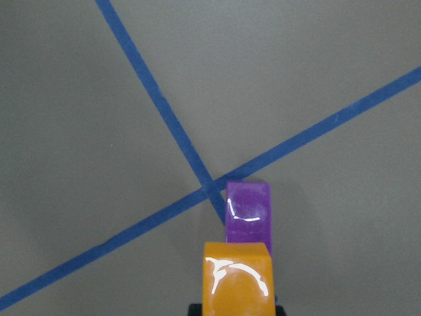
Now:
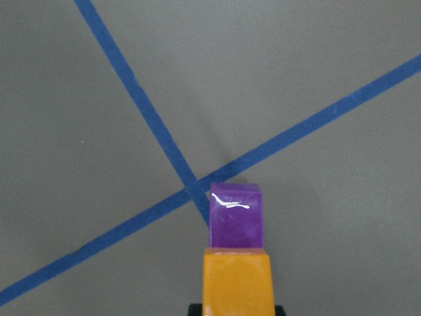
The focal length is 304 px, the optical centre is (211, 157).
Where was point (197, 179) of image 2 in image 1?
[213, 179]
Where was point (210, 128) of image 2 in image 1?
[225, 134]
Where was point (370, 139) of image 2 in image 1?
[367, 145]
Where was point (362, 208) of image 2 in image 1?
[360, 207]
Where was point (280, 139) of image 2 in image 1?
[287, 145]
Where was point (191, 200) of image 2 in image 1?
[207, 198]
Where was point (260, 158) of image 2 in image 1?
[269, 162]
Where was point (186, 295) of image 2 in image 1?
[202, 284]
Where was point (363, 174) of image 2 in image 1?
[362, 176]
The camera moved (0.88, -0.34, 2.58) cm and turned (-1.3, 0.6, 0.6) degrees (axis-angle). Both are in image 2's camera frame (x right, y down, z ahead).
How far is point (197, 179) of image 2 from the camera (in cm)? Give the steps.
Match in image 1: (213, 179)
Lens distortion: small
With the camera's turn undone = (213, 179) rotated by (1.3, -0.6, -0.6) degrees = (210, 172)
Parallax in x = 210 - 197 = 13 px
Pixels from centre = 210 - 211 = -1 px
Depth = (focal length · move right - pixels from centre · move ahead) / parallax = (304 · 0.88 - (-1) · 2.58) / 13 = (267.52 - (-2.58)) / 13 = 270.1 / 13 = 20.8 cm
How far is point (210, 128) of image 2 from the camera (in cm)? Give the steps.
Match in image 1: (225, 134)
Lens distortion: small
With the camera's turn undone = (225, 134) rotated by (1.3, -0.6, -0.6) degrees = (222, 127)
Parallax in x = 222 - 210 = 12 px
Pixels from centre = 222 - 211 = 11 px
Depth = (focal length · move right - pixels from centre · move ahead) / parallax = (304 · 0.88 - 11 · 2.58) / 12 = (267.52 - 28.38) / 12 = 239.14 / 12 = 19.9 cm
